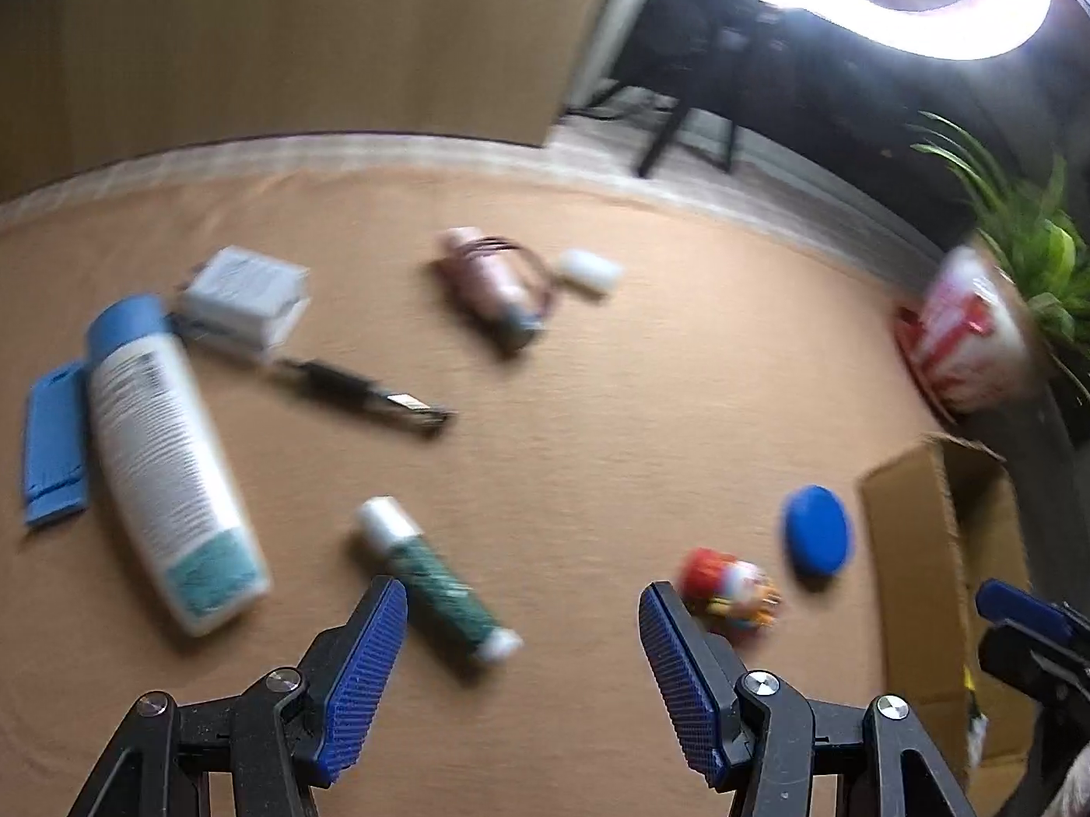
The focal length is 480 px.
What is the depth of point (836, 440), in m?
0.28
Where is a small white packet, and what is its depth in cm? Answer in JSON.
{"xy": [245, 296], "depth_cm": 17.9}
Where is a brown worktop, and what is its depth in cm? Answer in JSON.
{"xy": [599, 412], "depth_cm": 23.1}
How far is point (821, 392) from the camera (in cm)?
29.2
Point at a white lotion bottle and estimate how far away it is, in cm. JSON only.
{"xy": [163, 467], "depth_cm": 14.0}
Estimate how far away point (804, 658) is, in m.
0.21
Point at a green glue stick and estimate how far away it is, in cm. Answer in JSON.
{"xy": [436, 583], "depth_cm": 16.6}
